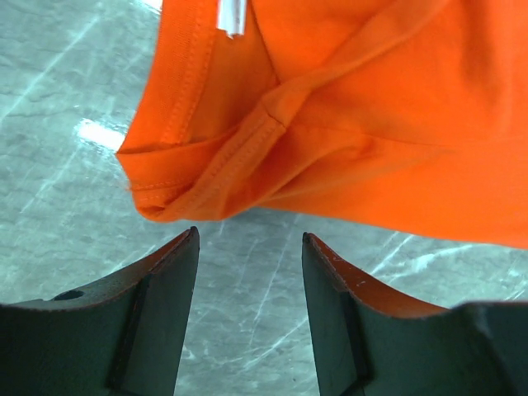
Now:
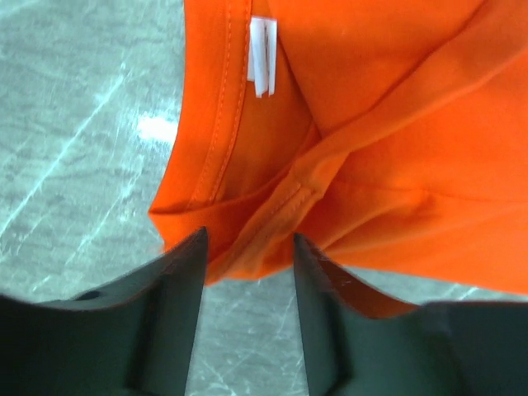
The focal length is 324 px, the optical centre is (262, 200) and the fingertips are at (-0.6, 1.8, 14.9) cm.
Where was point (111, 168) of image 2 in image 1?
[80, 108]
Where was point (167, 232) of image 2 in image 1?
[135, 173]
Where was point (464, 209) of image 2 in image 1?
[397, 150]
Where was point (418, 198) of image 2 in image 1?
[362, 139]
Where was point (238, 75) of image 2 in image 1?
[210, 24]
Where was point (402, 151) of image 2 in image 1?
[351, 95]
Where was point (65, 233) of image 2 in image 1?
[24, 177]
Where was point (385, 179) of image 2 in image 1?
[334, 121]
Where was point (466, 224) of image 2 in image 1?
[399, 167]
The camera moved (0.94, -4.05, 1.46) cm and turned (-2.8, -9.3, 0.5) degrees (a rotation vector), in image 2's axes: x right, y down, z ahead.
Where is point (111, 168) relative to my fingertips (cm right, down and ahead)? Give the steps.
In image 1: (80, 108)
Lens distortion: small
Corrected for the turn = (80, 108) rotated by (2.8, 9.3, -0.5) degrees = (141, 99)
Disparity in y = 99 - 168 = -69 px
Pixels from centre = 99 - 200 = -101 px
Depth = (focal length * move down - pixels from centre * move ahead) / disparity = (324 * (-4.05) - (-101) * 1.46) / (-69) = (-1312.2 - (-147.46)) / (-69) = -1164.74 / (-69) = 16.9 cm
Right of the camera = (x - centre x) * depth / focal length = (111 - 262) * 16.9 / 324 = -7.9 cm
Down from the camera = (y - centre y) * depth / focal length = (168 - 200) * 16.9 / 324 = -1.7 cm
Offset = (right, down, depth) - fingertips = (-7.9, -1.7, 16.9) - (-0.6, 1.8, 14.9) = (-7.3, -3.5, 2.0) cm
Between the fingers? no
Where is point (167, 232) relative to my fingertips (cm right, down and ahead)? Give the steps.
In image 1: (135, 173)
Lens distortion: small
Corrected for the turn = (135, 173) rotated by (2.8, 9.3, -0.5) degrees = (192, 159)
Disparity in y = 159 - 232 = -73 px
Pixels from centre = 159 - 200 = -41 px
Depth = (focal length * move down - pixels from centre * move ahead) / disparity = (324 * (-4.05) - (-41) * 1.46) / (-73) = (-1312.2 - (-59.86)) / (-73) = -1252.34 / (-73) = 17.2 cm
Right of the camera = (x - centre x) * depth / focal length = (167 - 262) * 17.2 / 324 = -5.0 cm
Down from the camera = (y - centre y) * depth / focal length = (232 - 200) * 17.2 / 324 = 1.7 cm
Offset = (right, down, depth) - fingertips = (-5.0, 1.7, 17.2) - (-0.6, 1.8, 14.9) = (-4.4, -0.1, 2.3) cm
Between the fingers? maybe
